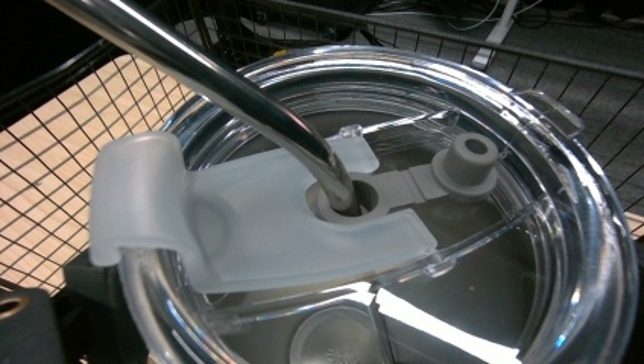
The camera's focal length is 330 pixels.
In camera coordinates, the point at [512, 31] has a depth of 150 centimeters.
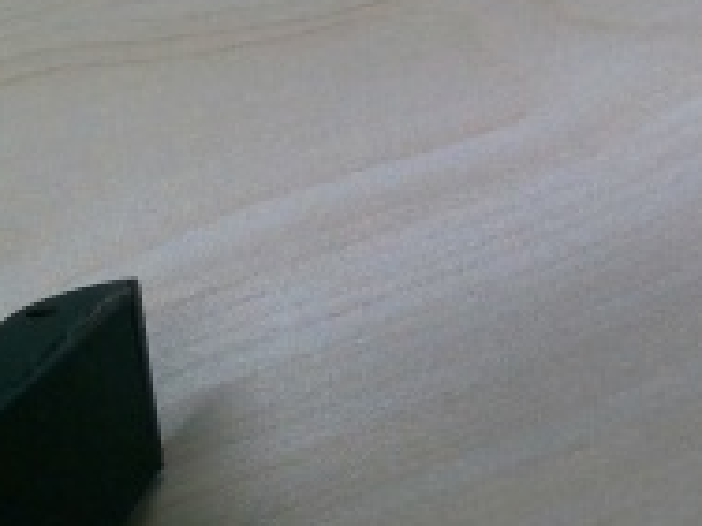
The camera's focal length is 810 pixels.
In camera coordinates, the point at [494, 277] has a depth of 11 centimeters.
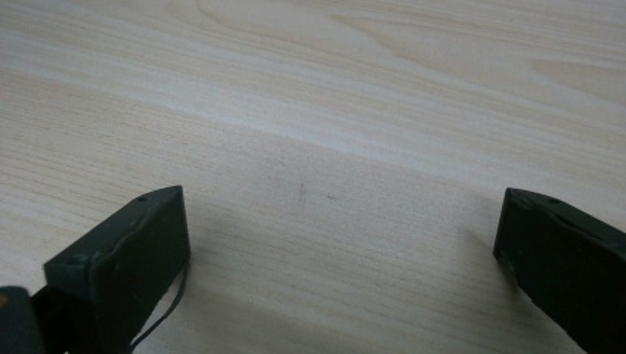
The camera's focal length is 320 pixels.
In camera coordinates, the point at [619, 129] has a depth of 13 centimeters.
